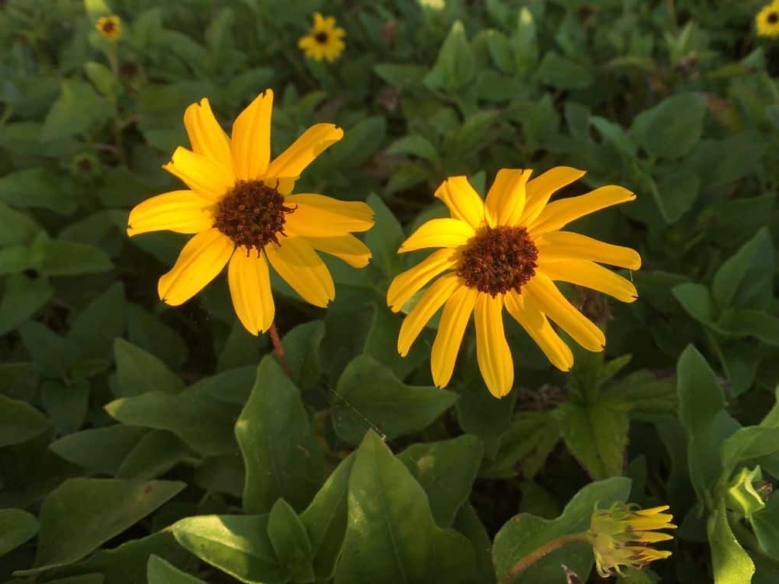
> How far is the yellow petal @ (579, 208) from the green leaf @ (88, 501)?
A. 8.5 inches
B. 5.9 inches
B
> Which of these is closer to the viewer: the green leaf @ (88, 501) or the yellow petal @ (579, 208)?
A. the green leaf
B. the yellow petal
B
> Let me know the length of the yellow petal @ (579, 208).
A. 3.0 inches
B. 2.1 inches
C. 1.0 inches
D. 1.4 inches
C
